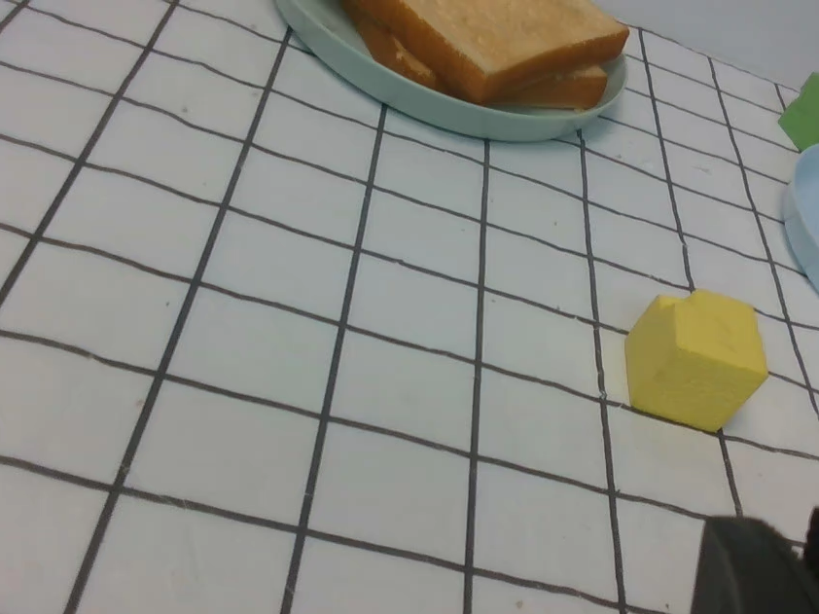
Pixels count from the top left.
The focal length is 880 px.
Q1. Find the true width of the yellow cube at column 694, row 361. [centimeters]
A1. 5.2 cm.

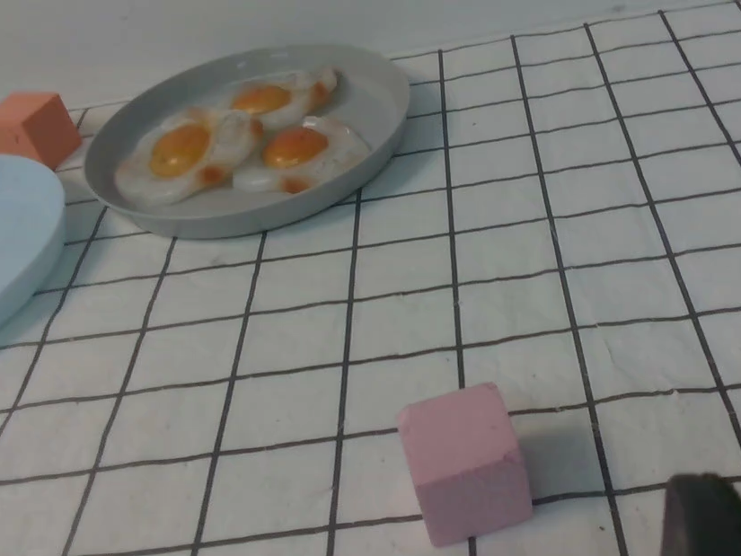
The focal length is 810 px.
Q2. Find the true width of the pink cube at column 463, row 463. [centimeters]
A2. 3.4 cm.

